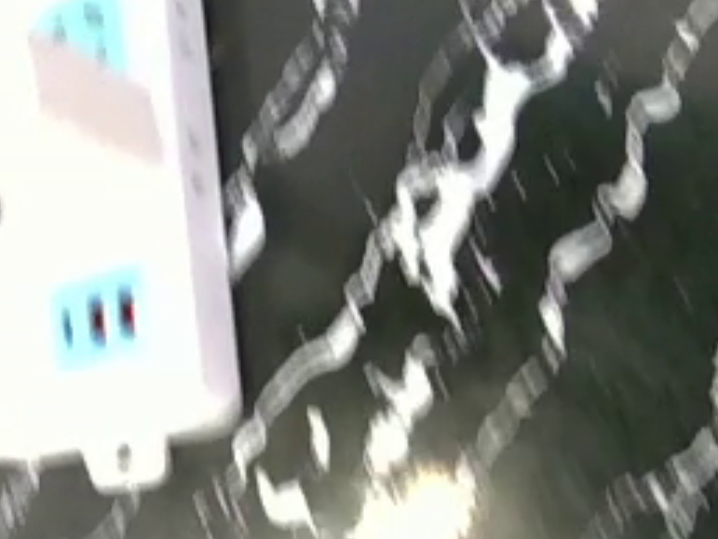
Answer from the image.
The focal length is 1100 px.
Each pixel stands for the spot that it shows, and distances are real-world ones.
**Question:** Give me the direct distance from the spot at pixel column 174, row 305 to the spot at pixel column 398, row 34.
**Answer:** approx. 0.097 meters

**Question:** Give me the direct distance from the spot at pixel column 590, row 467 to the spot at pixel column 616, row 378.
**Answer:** approx. 0.022 meters

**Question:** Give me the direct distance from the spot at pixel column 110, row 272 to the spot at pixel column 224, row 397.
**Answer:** approx. 0.047 meters

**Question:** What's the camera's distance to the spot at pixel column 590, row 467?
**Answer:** approx. 0.273 meters

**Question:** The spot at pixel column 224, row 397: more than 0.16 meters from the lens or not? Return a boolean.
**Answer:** true

